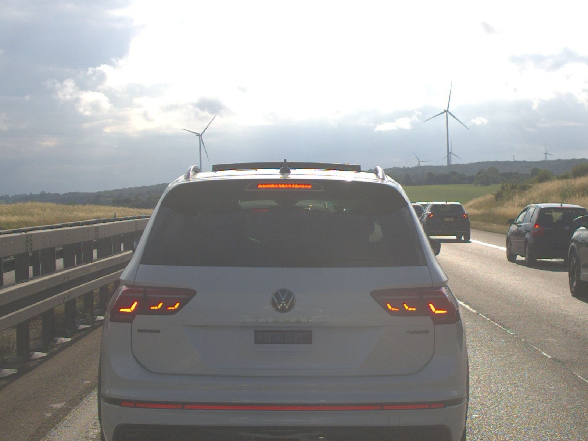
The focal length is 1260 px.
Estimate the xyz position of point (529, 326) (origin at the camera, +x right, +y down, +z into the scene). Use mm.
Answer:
(2786, 1245, 14873)

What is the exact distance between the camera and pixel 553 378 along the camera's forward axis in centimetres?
1055

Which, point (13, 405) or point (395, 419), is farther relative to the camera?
point (13, 405)

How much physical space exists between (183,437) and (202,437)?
86 mm

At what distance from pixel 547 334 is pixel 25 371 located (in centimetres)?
574

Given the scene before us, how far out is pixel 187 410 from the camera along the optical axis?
555 cm

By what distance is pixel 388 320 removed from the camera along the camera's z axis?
18.3ft

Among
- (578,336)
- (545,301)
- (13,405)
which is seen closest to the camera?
(13,405)

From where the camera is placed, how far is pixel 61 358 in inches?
489

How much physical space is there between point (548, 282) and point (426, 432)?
1761cm

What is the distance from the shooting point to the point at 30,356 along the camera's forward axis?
1254 centimetres

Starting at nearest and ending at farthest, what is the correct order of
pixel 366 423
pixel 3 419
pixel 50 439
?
1. pixel 366 423
2. pixel 50 439
3. pixel 3 419

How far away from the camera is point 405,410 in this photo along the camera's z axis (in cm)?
553

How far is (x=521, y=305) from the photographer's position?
698 inches

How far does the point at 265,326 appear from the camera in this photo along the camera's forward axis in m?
5.94

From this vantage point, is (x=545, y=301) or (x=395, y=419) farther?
(x=545, y=301)

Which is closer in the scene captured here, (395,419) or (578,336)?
(395,419)

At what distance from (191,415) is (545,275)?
65.9ft

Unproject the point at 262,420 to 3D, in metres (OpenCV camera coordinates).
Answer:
(-0.14, 0.87, 5.48)

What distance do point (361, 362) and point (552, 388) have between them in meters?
4.76

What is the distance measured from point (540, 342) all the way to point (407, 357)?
25.7 ft

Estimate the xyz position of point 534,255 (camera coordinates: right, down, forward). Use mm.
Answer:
(5614, 806, 29305)

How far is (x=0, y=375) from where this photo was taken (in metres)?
11.2
